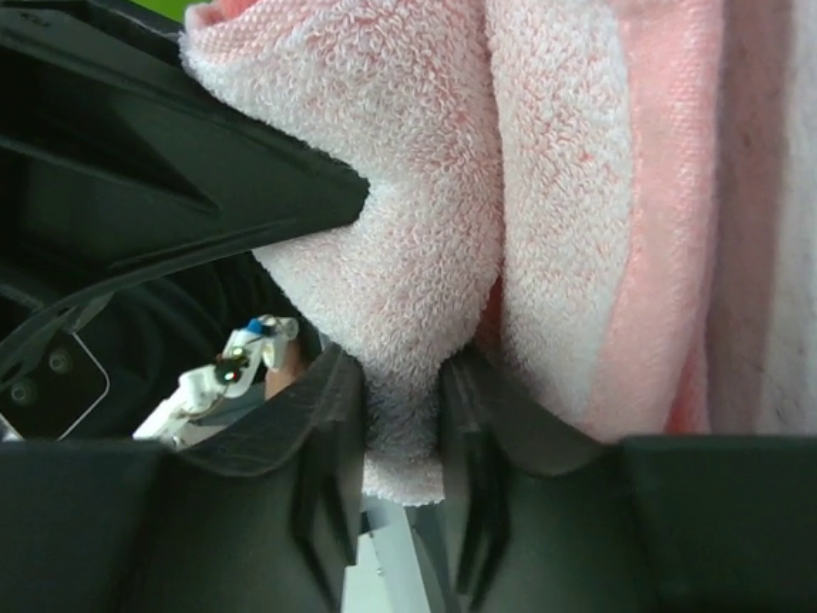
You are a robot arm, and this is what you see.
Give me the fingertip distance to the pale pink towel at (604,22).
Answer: The pale pink towel at (604,22) is 0.095 meters away.
